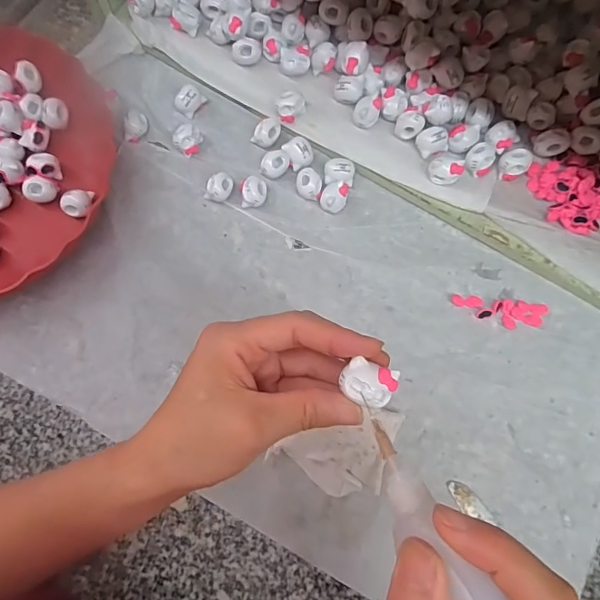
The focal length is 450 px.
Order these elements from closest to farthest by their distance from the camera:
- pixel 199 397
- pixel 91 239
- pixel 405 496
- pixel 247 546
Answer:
pixel 405 496 < pixel 199 397 < pixel 247 546 < pixel 91 239

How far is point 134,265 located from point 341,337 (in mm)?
219

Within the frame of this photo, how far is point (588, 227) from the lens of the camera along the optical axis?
0.38 m

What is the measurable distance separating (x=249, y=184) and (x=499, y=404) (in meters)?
0.26

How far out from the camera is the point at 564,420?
0.37 m

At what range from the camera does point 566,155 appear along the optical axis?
39.6cm

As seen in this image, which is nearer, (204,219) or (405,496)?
(405,496)

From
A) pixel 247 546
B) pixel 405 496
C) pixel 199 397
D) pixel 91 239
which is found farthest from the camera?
pixel 91 239

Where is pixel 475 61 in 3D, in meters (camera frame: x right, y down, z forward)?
(0.143, -0.197, 0.386)

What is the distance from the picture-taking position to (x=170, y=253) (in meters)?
0.37

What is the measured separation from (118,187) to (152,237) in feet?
0.18

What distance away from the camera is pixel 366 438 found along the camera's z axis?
345mm

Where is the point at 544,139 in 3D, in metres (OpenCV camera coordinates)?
(0.200, -0.133, 0.392)

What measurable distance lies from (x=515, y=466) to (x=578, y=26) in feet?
1.25

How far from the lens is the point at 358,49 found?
38.0 cm

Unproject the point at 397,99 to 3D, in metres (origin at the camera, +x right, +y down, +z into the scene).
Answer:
(0.079, -0.169, 0.388)

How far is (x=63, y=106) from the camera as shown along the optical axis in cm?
39.0

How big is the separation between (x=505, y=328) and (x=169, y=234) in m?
0.29

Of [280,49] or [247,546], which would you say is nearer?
[247,546]

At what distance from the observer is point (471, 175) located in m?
0.39

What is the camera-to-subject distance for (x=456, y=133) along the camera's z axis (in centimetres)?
38.5

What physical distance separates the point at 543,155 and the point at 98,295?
0.39 m

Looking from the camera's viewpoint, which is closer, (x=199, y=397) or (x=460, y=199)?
(x=199, y=397)
